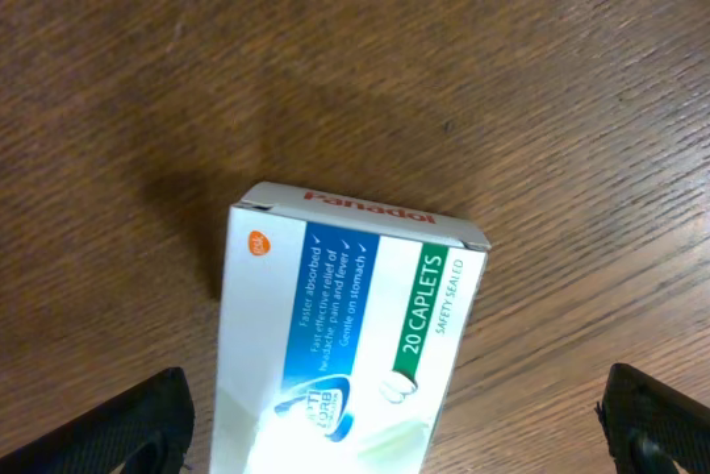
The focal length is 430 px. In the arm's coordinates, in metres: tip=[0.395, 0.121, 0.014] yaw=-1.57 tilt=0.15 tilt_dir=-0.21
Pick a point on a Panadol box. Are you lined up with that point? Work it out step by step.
Panadol box: at (354, 270)
Going straight down, the gripper lands at: (396, 388)
Gap right in the picture: about -0.009 m
Gap up in the picture: about 0.029 m
Picture right, in the arm's axes = (cos(yaw), sin(yaw)) = (cos(-1.57), sin(-1.57)) = (0.001, -1.000)
Picture up, in the arm's axes = (-sin(yaw), cos(yaw)) = (1.000, 0.001)
Move = gap right * picture right + gap up * picture up = -0.009 * (0.001, -1.000) + 0.029 * (1.000, 0.001) = (0.029, 0.009) m
Target = tip + move = (0.395, 0.121) + (0.029, 0.009) = (0.424, 0.130) m
Length of the move = sqrt(0.029^2 + 0.009^2) = 0.030 m
Lined up (within 0.02 m)? 0.030 >= 0.02, so no
